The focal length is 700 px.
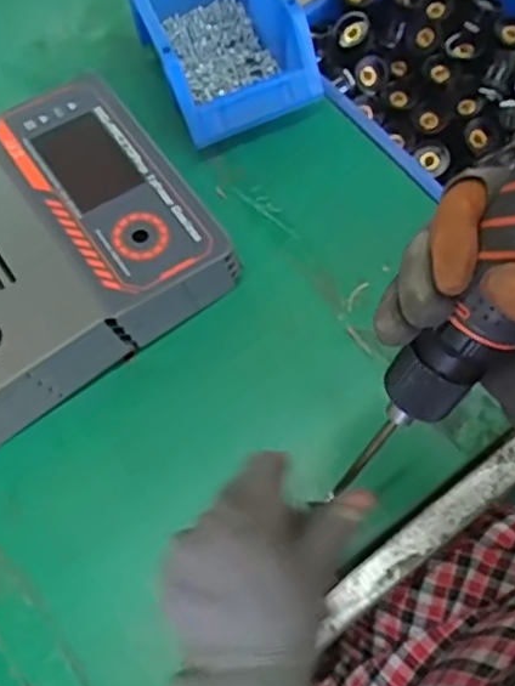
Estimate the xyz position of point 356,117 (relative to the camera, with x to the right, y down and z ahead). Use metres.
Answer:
(0.076, -0.174, 0.535)

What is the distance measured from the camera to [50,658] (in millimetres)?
411

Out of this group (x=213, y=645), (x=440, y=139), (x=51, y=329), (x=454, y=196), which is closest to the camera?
(x=454, y=196)

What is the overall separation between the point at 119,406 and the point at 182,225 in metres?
0.129

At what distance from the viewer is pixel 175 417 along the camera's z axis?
461 millimetres

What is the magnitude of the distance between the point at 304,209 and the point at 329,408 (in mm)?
150

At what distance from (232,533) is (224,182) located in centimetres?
29.0

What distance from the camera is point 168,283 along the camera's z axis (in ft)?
1.399

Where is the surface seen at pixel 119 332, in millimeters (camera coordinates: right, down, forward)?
(-86, -7, 431)

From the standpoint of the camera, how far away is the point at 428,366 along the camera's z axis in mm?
274

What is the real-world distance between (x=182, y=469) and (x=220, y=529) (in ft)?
0.495

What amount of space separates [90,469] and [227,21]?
0.372 metres

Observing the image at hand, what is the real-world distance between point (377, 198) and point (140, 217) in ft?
0.566

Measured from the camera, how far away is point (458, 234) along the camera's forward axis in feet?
0.784

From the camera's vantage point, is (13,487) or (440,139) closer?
(13,487)

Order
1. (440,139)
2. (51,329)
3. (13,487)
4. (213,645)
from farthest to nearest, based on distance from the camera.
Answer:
(440,139)
(13,487)
(51,329)
(213,645)

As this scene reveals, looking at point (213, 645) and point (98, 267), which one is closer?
point (213, 645)

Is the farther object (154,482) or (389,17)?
(389,17)

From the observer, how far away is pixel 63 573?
430 millimetres

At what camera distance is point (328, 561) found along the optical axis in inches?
12.39

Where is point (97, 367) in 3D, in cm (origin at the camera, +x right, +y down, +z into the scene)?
(-10.3, 1.6, 44.9)

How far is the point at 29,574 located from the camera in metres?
0.428

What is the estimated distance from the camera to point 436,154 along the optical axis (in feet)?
1.843
